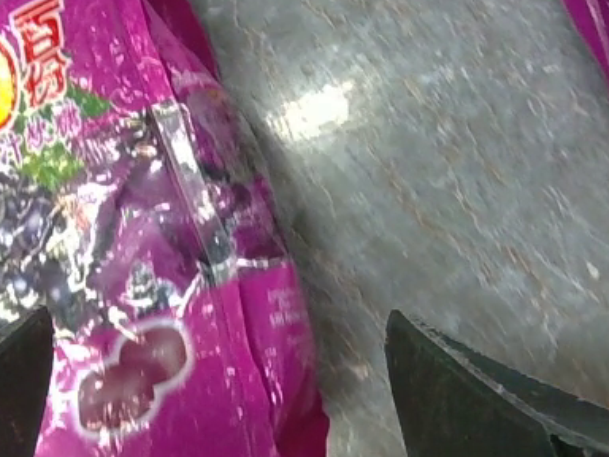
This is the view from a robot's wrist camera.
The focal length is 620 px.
Operator: Can you tell me the distance from the gripper's fingers to the purple candy bag near <48, 156>?
Robot: 67 mm from the fingertips.
